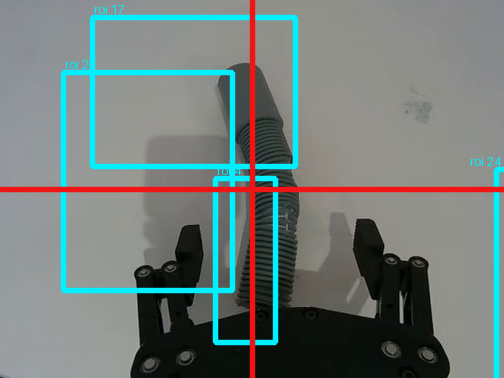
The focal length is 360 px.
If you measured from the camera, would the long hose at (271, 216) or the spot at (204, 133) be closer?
The long hose at (271, 216)

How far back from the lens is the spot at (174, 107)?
0.204 m

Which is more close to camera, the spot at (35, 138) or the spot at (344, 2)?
The spot at (35, 138)

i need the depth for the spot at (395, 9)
0.230 m

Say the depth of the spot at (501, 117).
0.192 m

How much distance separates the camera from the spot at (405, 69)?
0.208 m

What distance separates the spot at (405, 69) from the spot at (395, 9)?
0.052 m

